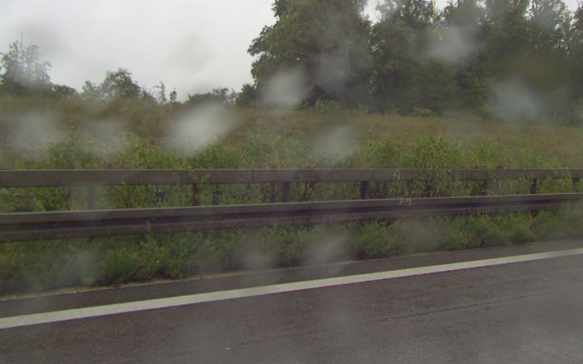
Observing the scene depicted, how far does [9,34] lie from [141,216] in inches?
531

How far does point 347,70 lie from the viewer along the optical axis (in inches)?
2195

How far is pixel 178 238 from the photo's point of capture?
6738 millimetres

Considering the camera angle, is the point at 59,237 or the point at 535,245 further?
the point at 535,245

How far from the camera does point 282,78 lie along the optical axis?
63.9 meters

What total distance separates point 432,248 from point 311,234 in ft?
7.14

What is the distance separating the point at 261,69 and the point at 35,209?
62.8m

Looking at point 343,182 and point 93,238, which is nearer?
point 93,238

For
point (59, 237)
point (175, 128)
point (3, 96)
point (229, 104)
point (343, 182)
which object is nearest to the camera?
point (59, 237)

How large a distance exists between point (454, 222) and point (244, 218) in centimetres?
367

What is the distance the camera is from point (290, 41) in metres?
54.6

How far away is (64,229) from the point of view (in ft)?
20.4

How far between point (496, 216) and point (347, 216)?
3061 mm

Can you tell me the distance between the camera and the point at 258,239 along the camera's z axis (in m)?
7.23

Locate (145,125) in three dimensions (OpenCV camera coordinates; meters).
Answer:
(-9.05, -3.43, 34.66)

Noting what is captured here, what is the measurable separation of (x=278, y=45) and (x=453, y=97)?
69.5ft

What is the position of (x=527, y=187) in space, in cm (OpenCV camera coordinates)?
(448, 11, 1051)

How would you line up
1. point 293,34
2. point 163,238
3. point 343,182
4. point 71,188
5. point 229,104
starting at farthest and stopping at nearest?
point 293,34 → point 229,104 → point 343,182 → point 71,188 → point 163,238

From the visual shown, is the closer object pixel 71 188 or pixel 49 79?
pixel 71 188

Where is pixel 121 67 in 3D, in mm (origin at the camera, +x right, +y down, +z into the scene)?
(-17861, -11562, 58299)

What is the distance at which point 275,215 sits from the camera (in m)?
7.50

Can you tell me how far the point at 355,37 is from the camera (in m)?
57.2

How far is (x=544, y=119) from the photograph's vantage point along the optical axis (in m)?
63.0
